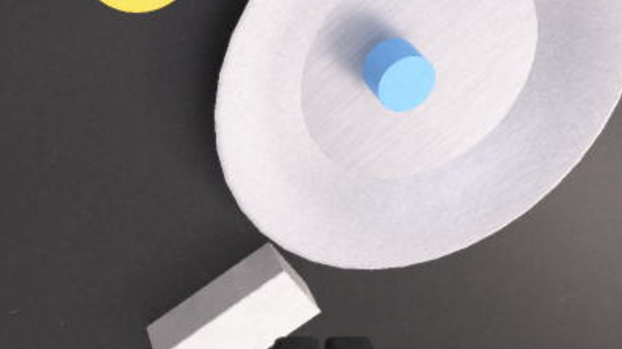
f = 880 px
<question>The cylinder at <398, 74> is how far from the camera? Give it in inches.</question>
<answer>Roughly 17.1 in</answer>
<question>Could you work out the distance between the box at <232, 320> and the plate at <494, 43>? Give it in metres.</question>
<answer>Roughly 0.206 m</answer>
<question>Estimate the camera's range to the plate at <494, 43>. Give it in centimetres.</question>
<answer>Roughly 47.1 cm</answer>
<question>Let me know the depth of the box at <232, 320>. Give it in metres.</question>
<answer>Roughly 0.485 m</answer>
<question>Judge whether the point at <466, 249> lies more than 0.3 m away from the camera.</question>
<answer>Yep</answer>
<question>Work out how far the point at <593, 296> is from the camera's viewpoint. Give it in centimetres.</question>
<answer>Roughly 63.8 cm</answer>
